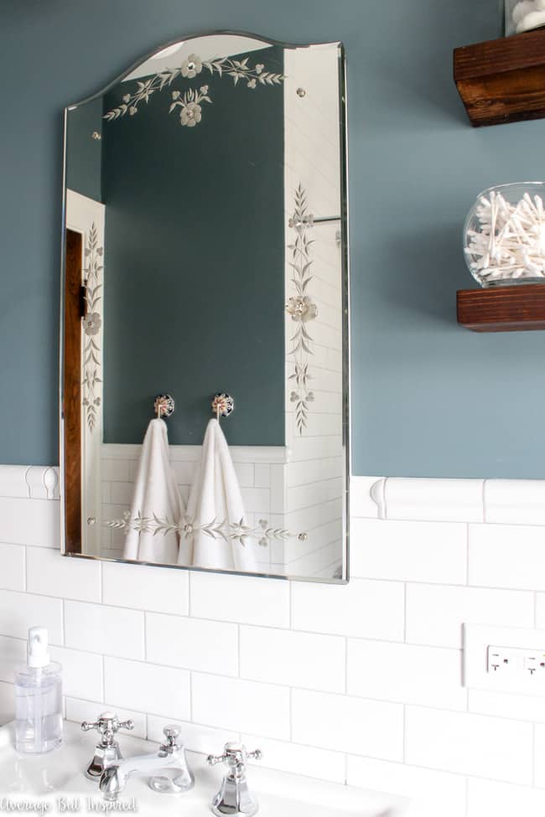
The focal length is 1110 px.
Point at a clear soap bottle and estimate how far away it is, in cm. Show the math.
Location: (38, 699)
Opposite edges: (37, 752), (38, 627)
Size in pixels = √((38 − 37)² + (752 − 627)²) = 125 px
Actual size ≈ 15.5 cm
Distance = focal length × actual size / size in pixels = 1110 × 15.5 / 125 = 137.6 cm
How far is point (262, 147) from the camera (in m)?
1.300
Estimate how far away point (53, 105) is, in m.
1.448
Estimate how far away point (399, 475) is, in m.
1.245
